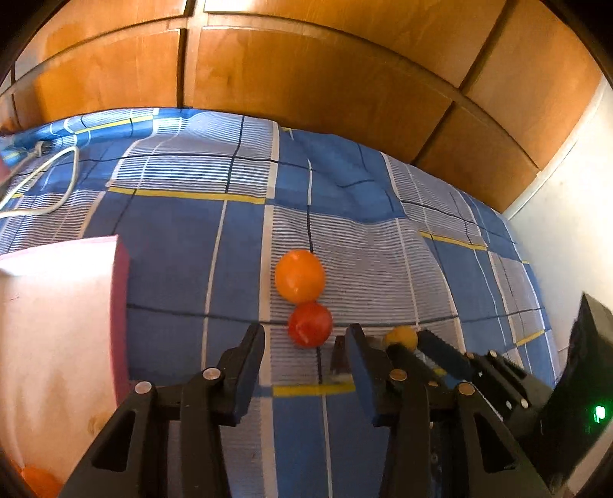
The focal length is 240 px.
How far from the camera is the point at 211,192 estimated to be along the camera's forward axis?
195 mm

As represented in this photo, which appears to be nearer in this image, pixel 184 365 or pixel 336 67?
pixel 184 365

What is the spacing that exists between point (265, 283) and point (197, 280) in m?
0.050

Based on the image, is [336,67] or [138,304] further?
[336,67]

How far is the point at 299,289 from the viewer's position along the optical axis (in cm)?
15.3

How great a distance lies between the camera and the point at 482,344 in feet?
0.655

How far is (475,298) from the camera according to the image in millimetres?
232

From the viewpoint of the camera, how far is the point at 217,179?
201mm

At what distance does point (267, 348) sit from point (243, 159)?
176 mm

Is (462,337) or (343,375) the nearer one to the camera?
(343,375)

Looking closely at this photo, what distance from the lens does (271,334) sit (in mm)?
154

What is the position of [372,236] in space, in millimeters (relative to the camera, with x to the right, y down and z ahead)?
(68, -31, 227)

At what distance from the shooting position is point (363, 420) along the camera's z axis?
0.135m

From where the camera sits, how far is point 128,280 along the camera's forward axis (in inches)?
5.42

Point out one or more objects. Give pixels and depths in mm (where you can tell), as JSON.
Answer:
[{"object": "orange fruit", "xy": [300, 275], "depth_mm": 154}, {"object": "pink open box", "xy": [57, 325]}, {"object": "yellow fruit", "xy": [401, 337], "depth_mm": 157}, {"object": "red fruit", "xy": [309, 323], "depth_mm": 145}]

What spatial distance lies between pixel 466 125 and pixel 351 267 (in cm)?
34.8

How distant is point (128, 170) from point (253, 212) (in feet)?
0.490

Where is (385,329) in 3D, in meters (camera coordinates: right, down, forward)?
(0.066, 0.051, 0.179)
